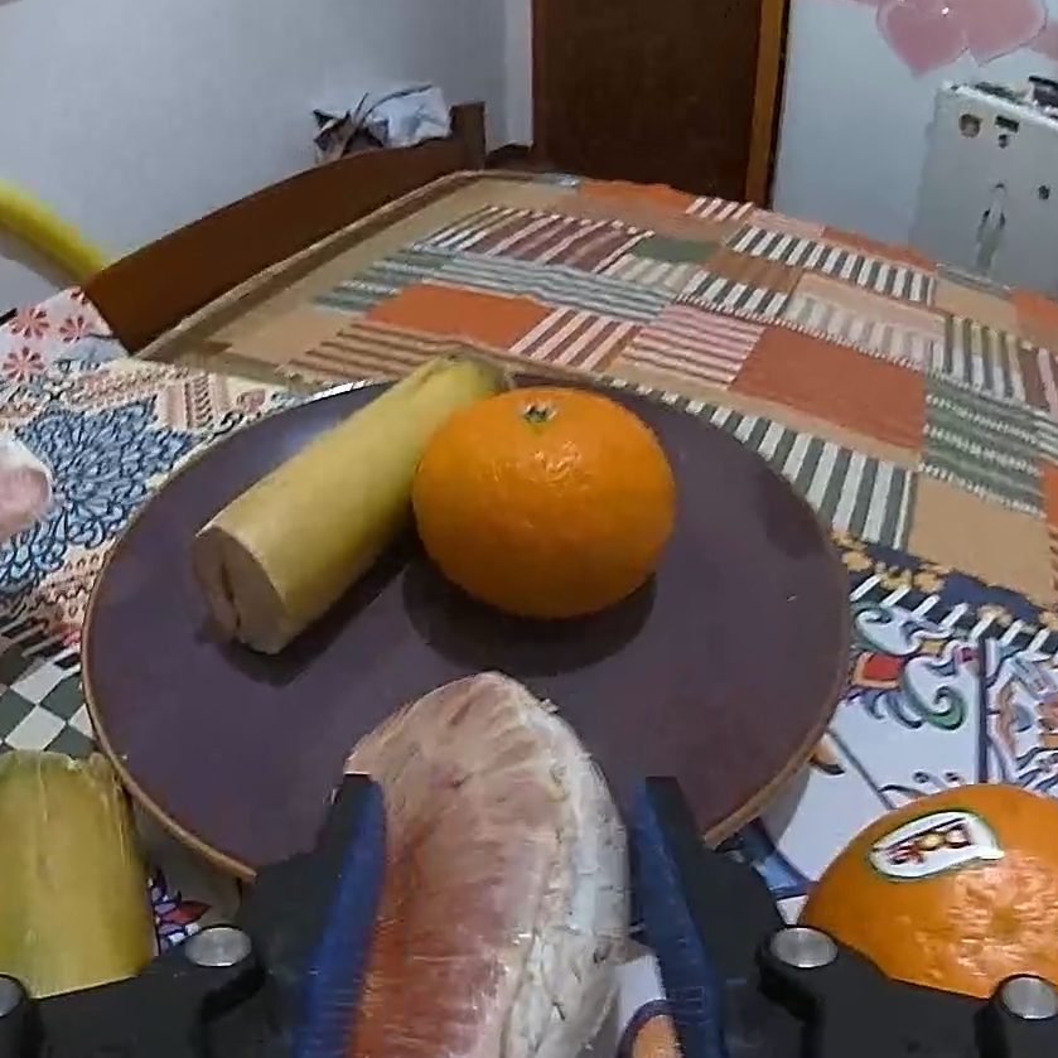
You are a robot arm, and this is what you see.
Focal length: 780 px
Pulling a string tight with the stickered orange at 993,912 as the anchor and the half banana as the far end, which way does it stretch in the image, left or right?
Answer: left
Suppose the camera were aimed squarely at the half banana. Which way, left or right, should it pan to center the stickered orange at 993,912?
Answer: right
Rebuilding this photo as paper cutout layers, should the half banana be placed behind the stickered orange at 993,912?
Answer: yes
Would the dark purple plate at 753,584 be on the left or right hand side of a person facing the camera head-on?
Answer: left
